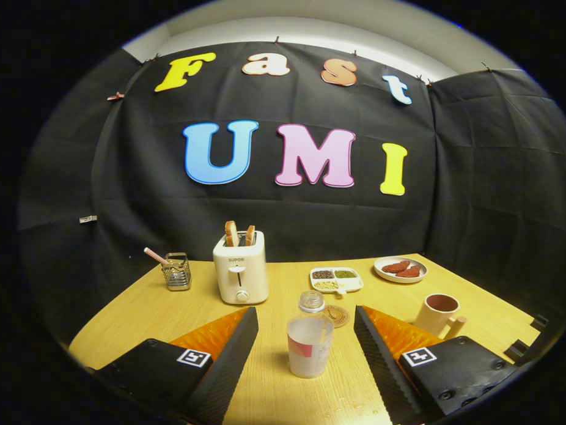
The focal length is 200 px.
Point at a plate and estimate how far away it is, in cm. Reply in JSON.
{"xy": [400, 280], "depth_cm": 58.4}
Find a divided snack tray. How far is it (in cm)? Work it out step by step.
Pixel: (336, 279)
Opposite edges: (310, 281), (362, 281)
Size in pixels = 362 - 310 = 52 px
Actual size ≈ 16.3 cm
Depth = focal length * actual size / size in pixels = 200 * 16.3 / 52 = 62.7 cm
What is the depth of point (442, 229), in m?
1.007
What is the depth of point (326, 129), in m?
0.782
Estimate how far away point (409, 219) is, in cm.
101.2
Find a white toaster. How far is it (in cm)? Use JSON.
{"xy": [241, 275], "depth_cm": 43.5}
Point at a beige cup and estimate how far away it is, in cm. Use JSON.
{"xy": [440, 315], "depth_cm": 27.5}
